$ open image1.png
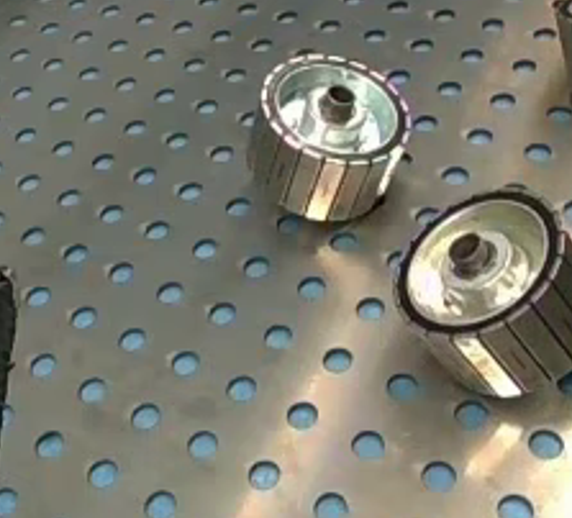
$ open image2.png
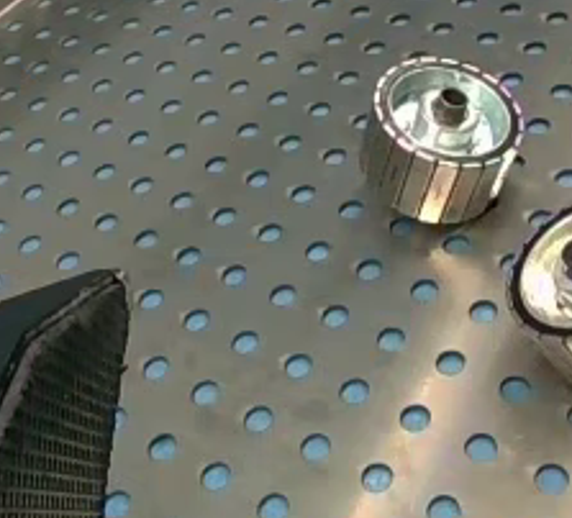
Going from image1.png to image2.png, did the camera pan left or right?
left
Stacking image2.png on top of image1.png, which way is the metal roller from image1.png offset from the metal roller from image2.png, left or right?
left
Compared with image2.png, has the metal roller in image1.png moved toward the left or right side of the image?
left
